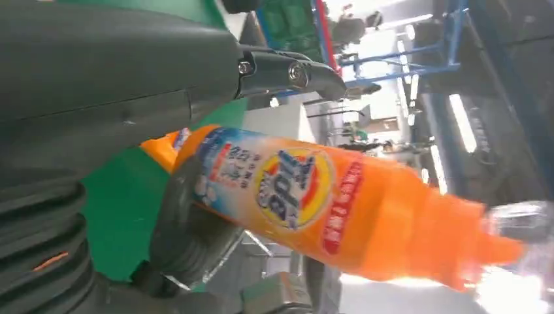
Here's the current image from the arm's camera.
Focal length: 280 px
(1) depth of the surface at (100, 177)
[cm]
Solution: 40.2
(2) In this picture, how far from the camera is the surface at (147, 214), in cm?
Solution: 47.0
